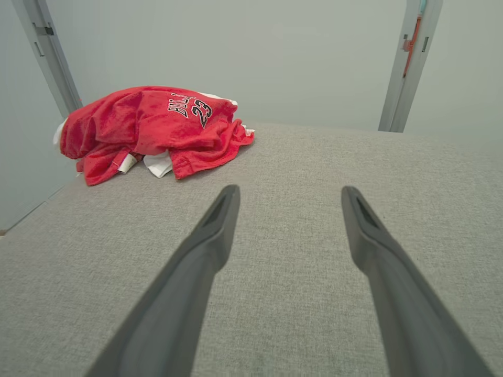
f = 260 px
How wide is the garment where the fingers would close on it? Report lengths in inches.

4.7

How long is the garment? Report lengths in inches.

10.2

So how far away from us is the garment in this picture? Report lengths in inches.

12.0

